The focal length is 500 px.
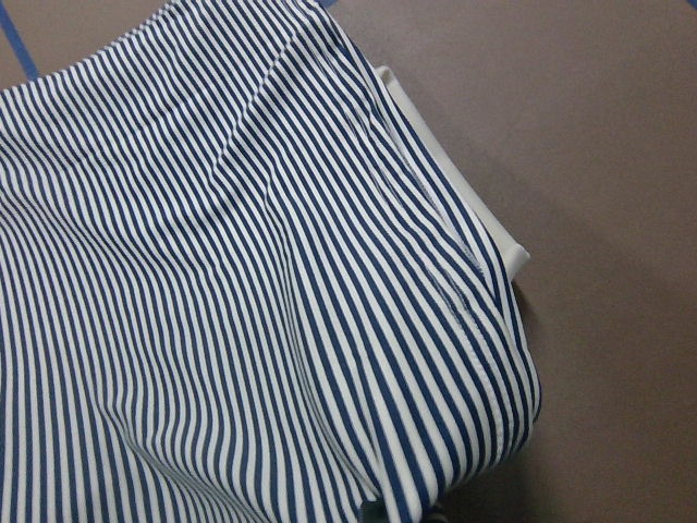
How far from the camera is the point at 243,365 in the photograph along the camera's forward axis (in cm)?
30.7

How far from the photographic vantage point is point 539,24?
332 mm

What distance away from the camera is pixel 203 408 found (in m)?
0.305

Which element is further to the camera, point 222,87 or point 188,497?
point 222,87

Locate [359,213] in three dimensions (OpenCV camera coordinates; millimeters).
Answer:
(6, -28, 301)

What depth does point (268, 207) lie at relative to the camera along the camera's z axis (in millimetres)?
331

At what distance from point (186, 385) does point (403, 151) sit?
0.659 feet

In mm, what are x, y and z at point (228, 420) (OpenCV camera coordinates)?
(-72, 95, 298)

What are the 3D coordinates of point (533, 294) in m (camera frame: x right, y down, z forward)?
(0.106, 0.020, 0.291)

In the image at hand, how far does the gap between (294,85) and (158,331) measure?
0.189 m

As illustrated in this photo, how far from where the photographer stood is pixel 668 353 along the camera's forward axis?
0.894 feet

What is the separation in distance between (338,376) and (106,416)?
181 millimetres

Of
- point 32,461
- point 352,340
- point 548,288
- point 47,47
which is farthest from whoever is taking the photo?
point 47,47

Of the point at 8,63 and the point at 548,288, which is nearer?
the point at 548,288

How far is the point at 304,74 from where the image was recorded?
348 millimetres

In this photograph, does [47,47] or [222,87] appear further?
[47,47]

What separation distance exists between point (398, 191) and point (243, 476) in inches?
7.42

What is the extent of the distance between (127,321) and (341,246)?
0.524ft

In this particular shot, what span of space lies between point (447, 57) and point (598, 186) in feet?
0.425

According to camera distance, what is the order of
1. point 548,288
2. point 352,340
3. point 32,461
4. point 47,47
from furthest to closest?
point 47,47
point 32,461
point 548,288
point 352,340

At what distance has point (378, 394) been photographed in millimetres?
207

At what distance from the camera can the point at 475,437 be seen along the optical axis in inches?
7.87

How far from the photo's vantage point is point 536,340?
28.6cm
